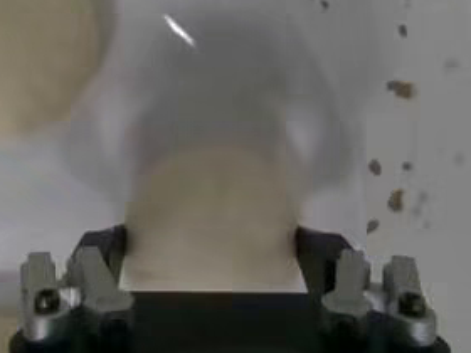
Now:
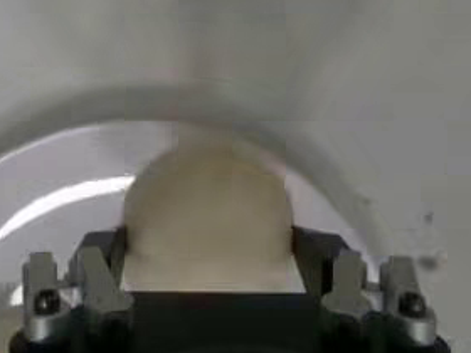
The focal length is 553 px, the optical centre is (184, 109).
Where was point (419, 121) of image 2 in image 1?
out of view
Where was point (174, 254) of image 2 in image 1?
moved
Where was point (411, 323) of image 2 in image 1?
on the gripper
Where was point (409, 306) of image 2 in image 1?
on the gripper
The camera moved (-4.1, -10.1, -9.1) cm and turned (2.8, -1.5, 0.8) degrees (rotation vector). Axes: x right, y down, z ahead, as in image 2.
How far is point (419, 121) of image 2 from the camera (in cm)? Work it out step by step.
Same point in image 1: out of view, so can't triangulate
Depth: about 37.8 cm
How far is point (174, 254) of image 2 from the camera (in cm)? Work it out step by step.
Same point in image 1: it moved, so can't triangulate
Depth: about 22.6 cm
